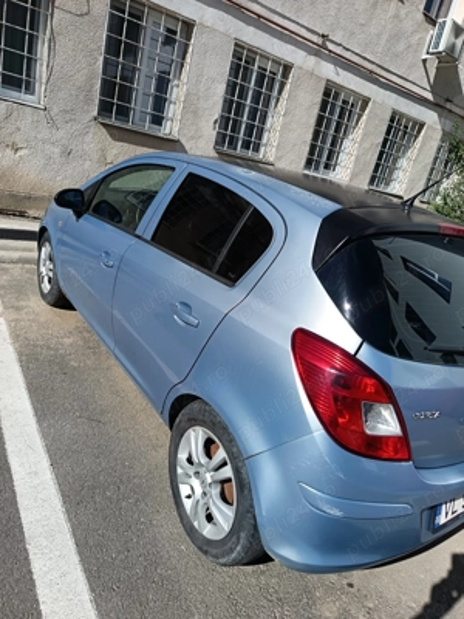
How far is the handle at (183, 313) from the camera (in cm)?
167.4
